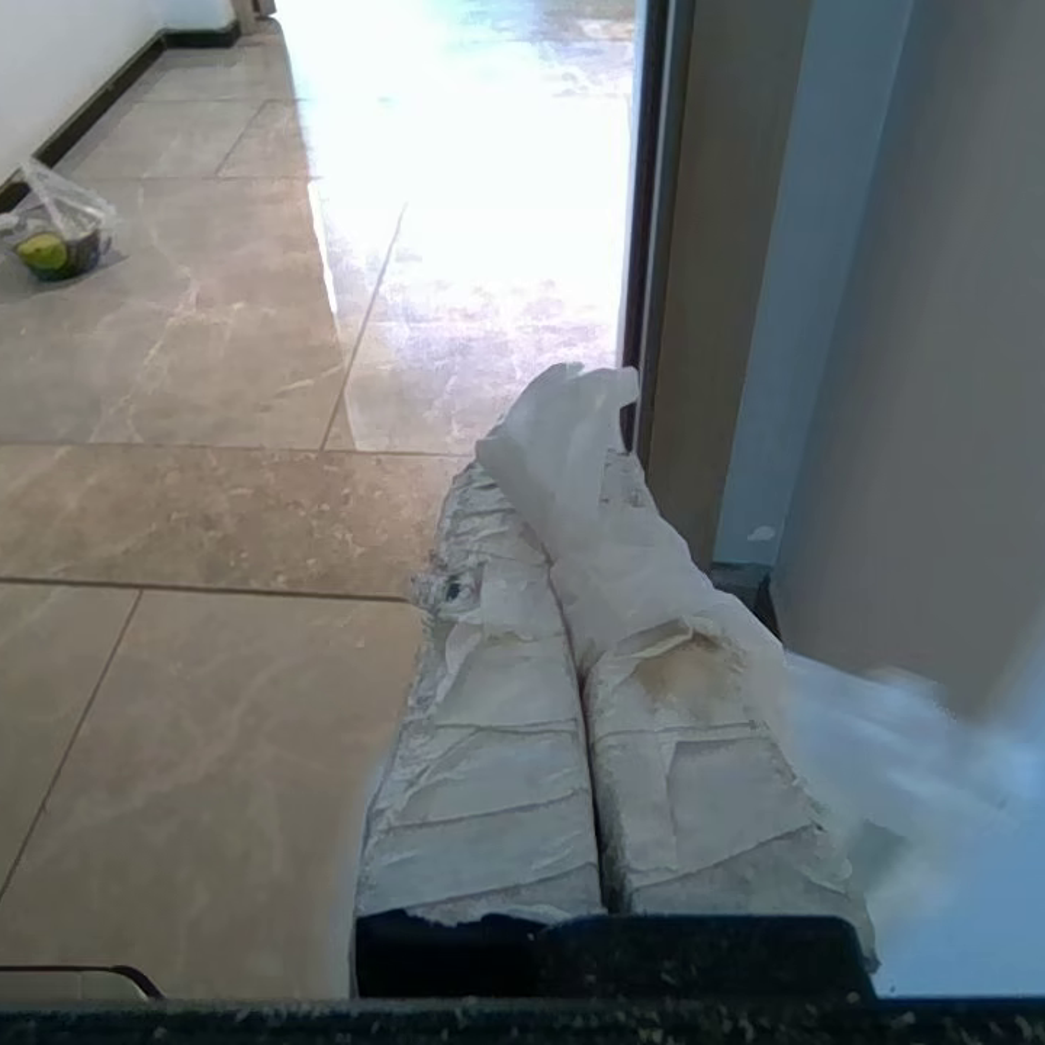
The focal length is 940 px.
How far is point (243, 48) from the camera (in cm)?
249.9
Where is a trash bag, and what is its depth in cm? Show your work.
Pixel: (58, 227)
Edge pixels: (21, 262), (80, 186)
Size in the image = √((80 − 21)² + (262 − 186)²) = 96 px
Physical size ≈ 17.4 cm
Depth = focal length × physical size ÷ size in the image = 940 × 17.4 ÷ 96 = 170.4 cm
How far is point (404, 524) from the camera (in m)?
1.17
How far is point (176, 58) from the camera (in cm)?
246.8
